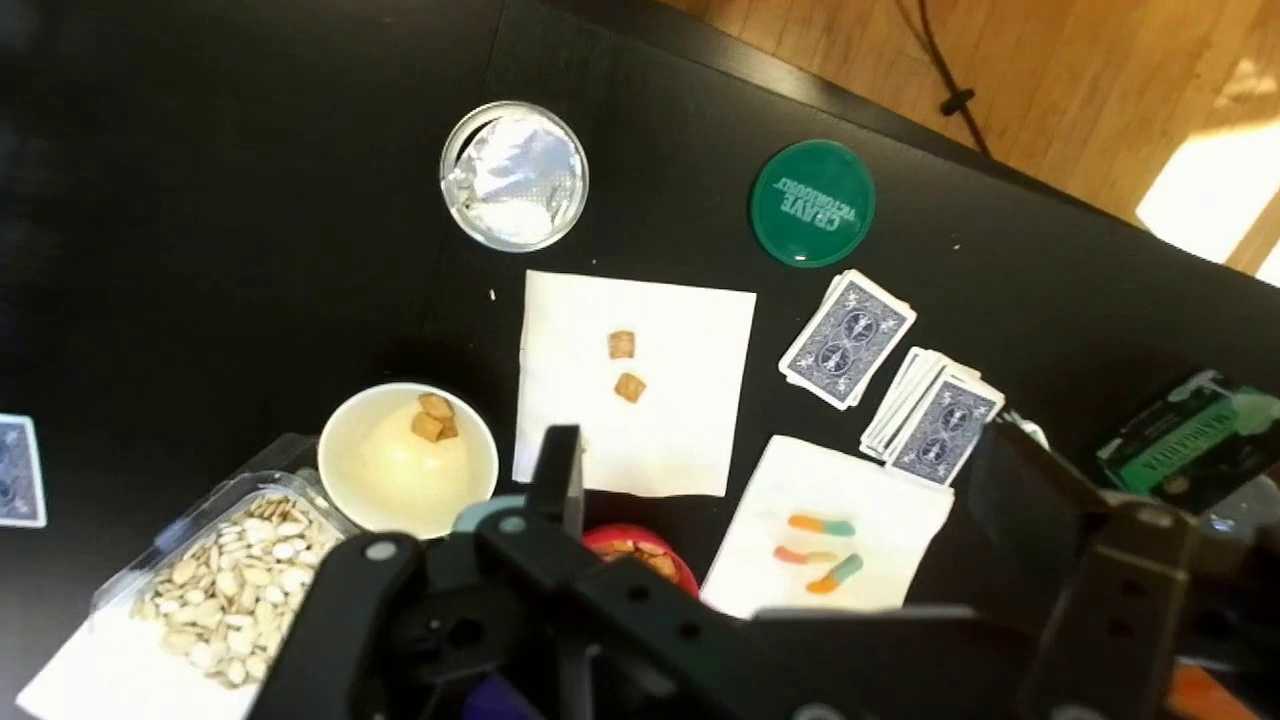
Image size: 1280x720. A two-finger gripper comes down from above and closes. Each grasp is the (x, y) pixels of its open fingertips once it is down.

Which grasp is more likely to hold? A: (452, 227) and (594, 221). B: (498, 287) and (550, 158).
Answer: A

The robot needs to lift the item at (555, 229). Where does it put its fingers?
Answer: [[533, 94], [571, 238]]

